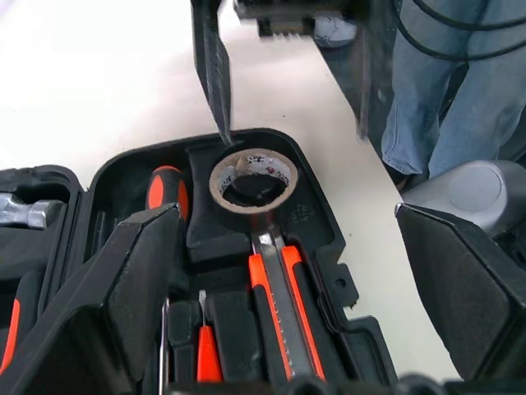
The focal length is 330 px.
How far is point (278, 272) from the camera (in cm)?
17.1
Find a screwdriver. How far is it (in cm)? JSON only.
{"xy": [209, 368], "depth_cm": 14.4}
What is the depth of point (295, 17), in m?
0.17
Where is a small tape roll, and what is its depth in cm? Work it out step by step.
Position in the image: (255, 160)
Endpoints: (209, 189), (294, 189)
Size in the image = 294 - 209 = 85 px
Physical size ≈ 5.0 cm
Depth = focal length * physical size / size in the image = 330 * 5.0 / 85 = 19.4 cm
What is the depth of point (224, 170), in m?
0.21
